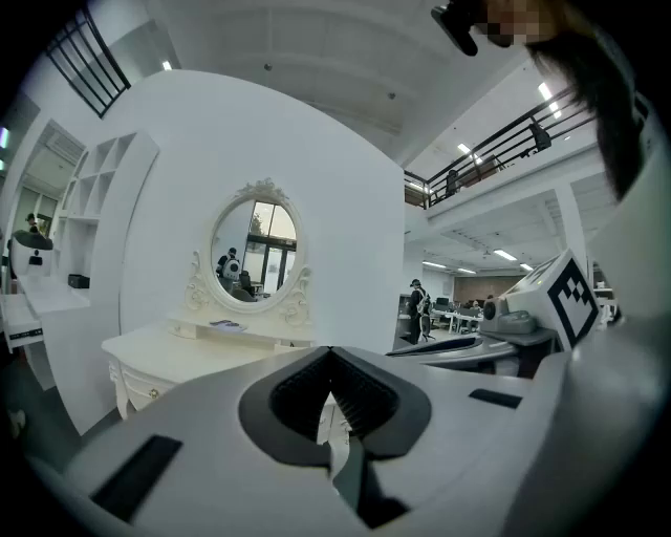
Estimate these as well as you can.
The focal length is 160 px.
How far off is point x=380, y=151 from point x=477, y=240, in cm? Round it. 417 cm
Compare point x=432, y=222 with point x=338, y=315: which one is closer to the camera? point x=338, y=315
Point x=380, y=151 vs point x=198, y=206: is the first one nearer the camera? nope
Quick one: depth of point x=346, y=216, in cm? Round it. 91 cm
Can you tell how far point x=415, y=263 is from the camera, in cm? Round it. 432 cm
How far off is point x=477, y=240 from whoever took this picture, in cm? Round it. 335 cm
